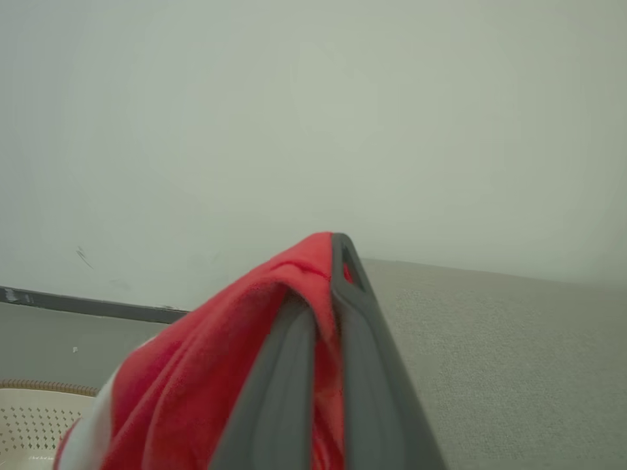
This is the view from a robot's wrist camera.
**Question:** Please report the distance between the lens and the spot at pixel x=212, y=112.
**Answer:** 55.5 cm

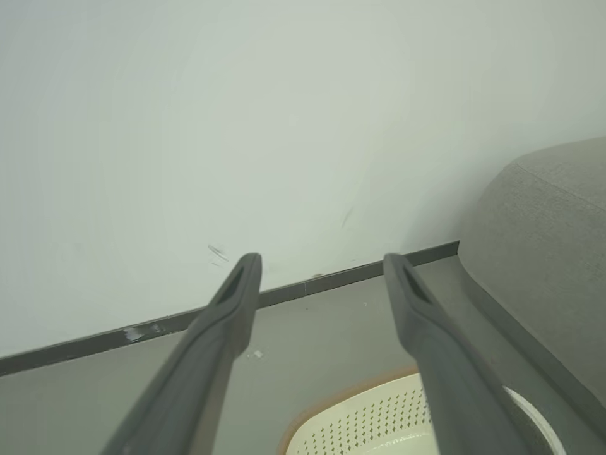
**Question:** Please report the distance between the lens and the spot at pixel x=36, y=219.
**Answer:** 44.0 cm

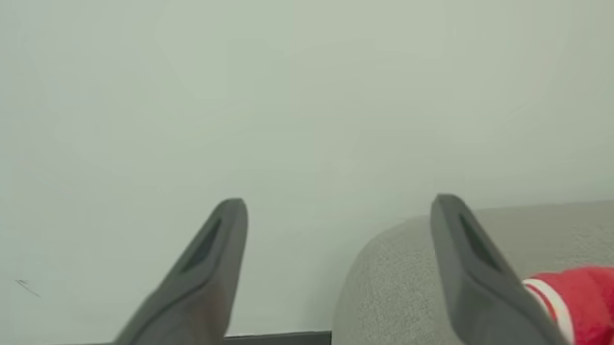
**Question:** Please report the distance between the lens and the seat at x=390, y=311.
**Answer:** 34.7 cm

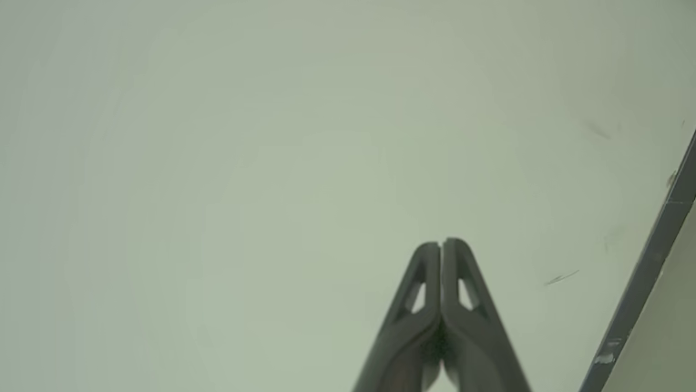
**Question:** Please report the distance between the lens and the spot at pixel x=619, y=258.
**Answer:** 64.0 cm

